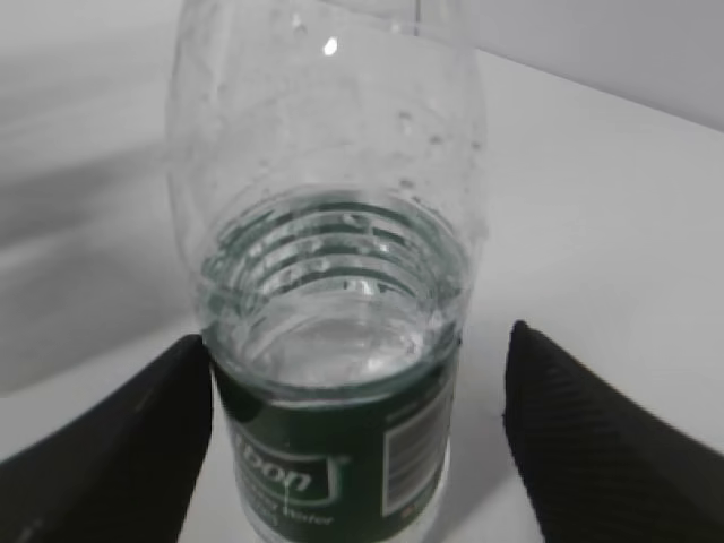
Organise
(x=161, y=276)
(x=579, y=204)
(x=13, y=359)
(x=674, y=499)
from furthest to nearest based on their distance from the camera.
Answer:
(x=579, y=204) > (x=161, y=276) > (x=13, y=359) > (x=674, y=499)

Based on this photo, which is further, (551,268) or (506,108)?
(506,108)

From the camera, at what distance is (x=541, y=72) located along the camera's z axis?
0.47m

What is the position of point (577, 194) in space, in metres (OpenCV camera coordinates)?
(0.122, -0.033, 0.321)

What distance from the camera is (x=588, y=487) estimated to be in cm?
8.4

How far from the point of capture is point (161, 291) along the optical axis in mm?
244

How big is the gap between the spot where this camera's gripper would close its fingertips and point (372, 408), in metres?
0.02

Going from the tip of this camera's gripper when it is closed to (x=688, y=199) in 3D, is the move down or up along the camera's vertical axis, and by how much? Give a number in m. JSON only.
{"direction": "up", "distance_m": 0.055}

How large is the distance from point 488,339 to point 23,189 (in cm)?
26.2

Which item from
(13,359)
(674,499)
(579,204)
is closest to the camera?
(674,499)

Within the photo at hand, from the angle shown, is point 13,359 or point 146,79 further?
point 146,79

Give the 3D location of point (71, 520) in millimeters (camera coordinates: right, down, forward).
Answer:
(-34, 31, 64)

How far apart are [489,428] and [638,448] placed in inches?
4.76

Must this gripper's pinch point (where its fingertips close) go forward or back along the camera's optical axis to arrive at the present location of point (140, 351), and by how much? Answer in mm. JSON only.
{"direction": "forward", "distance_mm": 94}

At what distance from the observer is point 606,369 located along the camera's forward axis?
0.701 ft

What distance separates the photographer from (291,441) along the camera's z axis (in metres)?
0.10

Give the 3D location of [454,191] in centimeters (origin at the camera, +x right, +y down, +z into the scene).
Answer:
(5.2, -3.4, 31.9)

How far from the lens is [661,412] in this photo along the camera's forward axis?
198 millimetres

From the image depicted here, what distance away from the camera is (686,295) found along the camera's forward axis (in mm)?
250

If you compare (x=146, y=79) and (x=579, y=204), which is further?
(x=146, y=79)

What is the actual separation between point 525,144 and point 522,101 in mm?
72

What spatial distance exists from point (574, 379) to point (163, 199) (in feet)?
0.85

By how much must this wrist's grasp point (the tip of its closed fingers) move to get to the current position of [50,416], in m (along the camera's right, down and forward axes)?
(-0.106, 0.031, 0.069)

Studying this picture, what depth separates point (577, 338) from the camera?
0.23 meters

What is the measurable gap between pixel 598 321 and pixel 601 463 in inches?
6.64

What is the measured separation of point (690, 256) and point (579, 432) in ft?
0.75

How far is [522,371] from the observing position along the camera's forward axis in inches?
4.30
